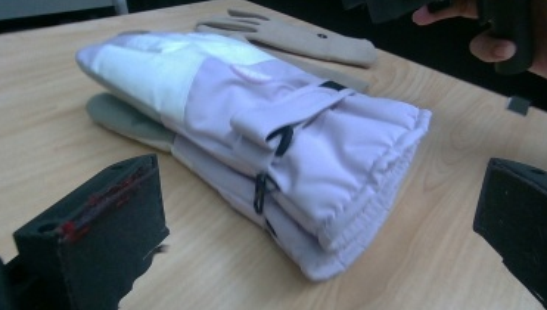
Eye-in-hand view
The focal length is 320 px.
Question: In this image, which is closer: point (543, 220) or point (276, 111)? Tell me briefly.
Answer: In the depth comparison of point (543, 220) and point (276, 111), the closer one is point (543, 220).

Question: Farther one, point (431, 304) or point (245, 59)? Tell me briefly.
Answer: Comparing point (431, 304) with point (245, 59), the object at greater depth is point (245, 59).

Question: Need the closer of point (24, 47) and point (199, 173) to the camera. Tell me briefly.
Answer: Looking at point (24, 47) and point (199, 173), the camera sits closer to point (199, 173).

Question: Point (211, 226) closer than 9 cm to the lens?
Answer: no

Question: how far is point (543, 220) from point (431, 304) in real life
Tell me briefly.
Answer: The direct distance between point (431, 304) and point (543, 220) works out to 12.9 cm.

